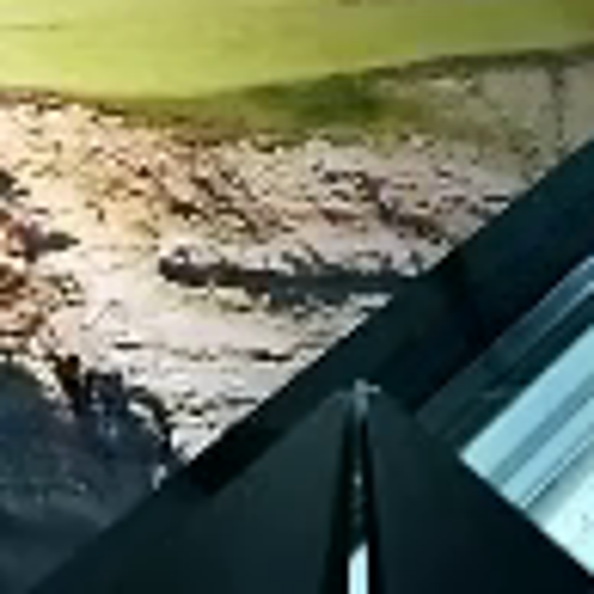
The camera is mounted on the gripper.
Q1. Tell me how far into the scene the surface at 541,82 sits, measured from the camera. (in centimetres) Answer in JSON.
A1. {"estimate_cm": 58.7}

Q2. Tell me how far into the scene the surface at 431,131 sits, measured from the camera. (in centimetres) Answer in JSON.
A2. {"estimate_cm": 55.3}

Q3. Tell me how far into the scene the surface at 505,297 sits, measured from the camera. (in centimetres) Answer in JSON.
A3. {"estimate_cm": 56.8}

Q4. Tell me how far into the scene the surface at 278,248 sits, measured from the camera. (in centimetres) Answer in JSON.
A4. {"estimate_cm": 51.1}

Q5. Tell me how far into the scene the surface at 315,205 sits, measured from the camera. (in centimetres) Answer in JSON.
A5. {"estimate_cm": 52.1}

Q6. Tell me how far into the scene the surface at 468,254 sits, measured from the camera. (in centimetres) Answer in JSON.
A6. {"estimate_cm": 56.1}

